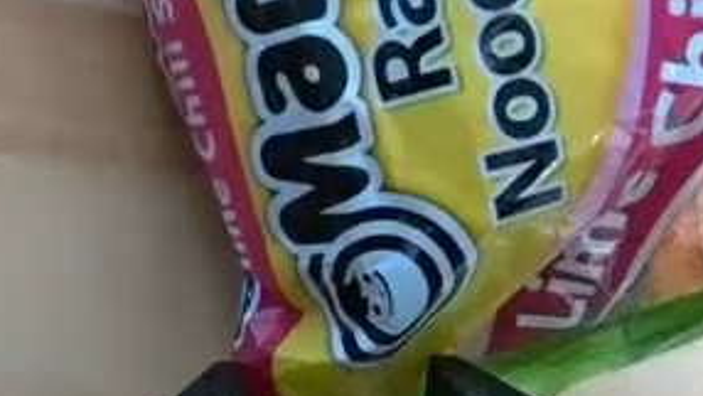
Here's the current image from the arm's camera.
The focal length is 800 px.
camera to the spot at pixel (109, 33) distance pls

approx. 109 mm

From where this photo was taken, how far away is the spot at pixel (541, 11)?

approx. 90 mm

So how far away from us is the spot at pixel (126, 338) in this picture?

approx. 109 mm

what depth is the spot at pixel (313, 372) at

approx. 94 mm

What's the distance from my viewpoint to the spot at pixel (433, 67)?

approx. 90 mm

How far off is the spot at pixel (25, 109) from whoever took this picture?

approx. 102 mm

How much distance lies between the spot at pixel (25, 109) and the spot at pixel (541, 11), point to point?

approx. 65 mm

